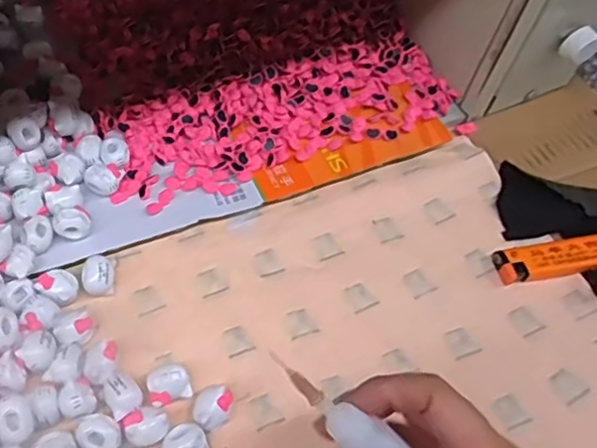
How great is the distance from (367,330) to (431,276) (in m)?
0.062

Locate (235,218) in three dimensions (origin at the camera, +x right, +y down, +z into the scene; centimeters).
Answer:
(-4.8, -0.5, 44.3)

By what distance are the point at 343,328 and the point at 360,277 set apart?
40 millimetres

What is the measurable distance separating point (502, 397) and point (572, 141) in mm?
224

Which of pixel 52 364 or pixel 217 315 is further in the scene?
pixel 217 315

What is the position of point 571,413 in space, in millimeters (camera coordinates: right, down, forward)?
(150, 107, 414)

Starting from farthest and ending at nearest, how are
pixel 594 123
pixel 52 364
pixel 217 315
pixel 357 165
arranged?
1. pixel 594 123
2. pixel 357 165
3. pixel 217 315
4. pixel 52 364

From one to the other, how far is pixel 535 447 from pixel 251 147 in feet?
0.824

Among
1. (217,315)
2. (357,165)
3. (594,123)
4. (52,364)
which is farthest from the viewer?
(594,123)

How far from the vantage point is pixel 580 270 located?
1.515ft

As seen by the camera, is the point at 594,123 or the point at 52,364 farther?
the point at 594,123

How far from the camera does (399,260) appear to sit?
45.2 cm

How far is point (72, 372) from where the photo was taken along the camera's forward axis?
35.2 centimetres

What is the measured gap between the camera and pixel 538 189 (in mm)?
490

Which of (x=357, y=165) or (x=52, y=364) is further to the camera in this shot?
(x=357, y=165)

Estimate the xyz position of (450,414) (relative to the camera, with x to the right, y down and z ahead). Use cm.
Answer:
(5.8, 7.7, 28.3)

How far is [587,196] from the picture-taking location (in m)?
0.488

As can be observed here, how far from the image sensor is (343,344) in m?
0.413

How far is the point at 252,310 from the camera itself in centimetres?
41.6

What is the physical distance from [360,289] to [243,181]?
4.24 inches

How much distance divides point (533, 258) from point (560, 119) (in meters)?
0.142

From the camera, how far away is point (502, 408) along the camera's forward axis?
41.0cm

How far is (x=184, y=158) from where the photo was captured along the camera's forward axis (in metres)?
0.447
